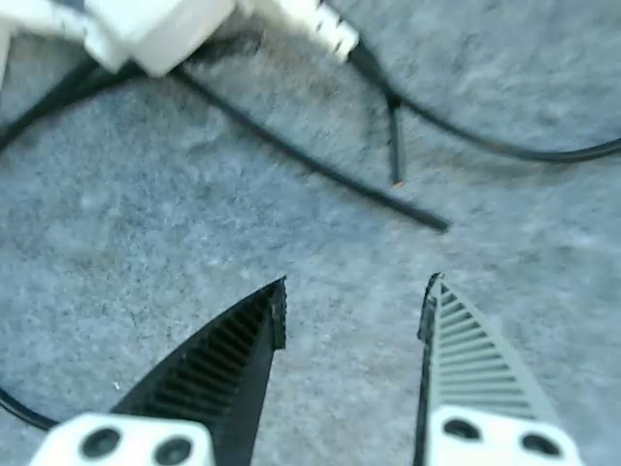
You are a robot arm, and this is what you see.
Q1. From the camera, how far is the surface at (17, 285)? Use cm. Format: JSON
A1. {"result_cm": 17.9}

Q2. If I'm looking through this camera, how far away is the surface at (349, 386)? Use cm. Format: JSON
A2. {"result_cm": 16.1}

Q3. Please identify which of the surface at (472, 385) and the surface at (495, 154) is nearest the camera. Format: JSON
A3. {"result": "surface at (472, 385)"}

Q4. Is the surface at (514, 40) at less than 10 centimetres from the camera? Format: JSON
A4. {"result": false}

